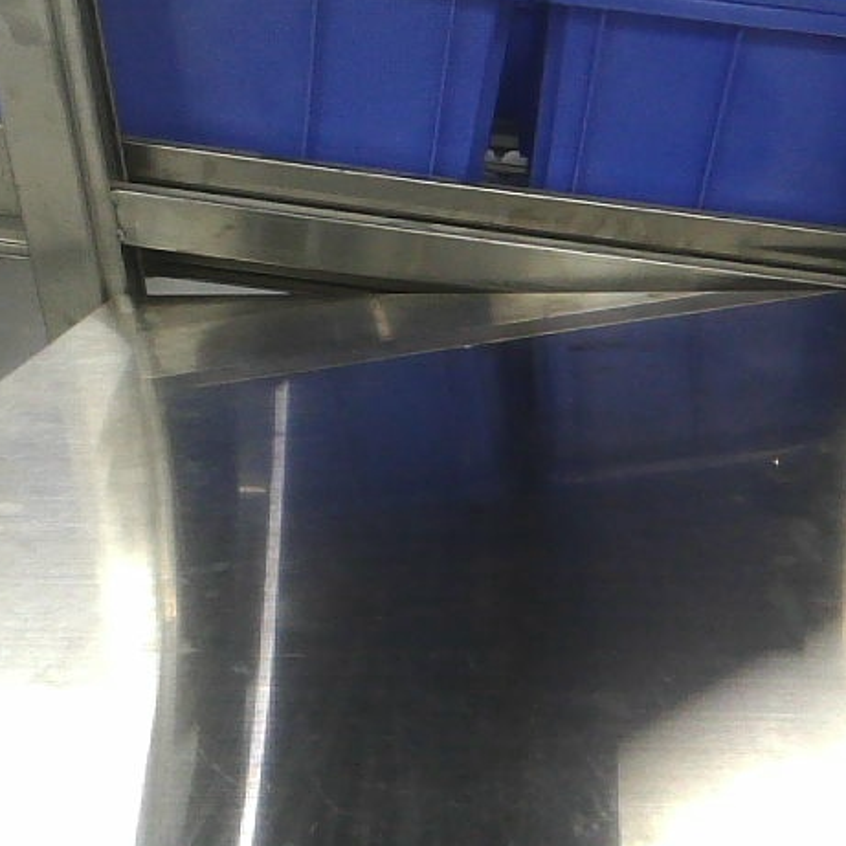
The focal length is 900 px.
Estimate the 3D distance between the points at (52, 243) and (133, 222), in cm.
5.8
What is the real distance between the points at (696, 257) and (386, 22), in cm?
29.1
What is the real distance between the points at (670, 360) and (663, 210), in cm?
13.0
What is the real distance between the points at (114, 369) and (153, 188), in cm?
14.0
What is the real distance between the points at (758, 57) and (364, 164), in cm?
30.9
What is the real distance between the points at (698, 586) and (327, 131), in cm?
51.6
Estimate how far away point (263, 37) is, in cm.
68.1
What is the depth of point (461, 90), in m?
0.685
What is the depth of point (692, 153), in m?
0.702
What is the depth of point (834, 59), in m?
0.673
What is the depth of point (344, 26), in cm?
67.9
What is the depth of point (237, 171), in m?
0.679
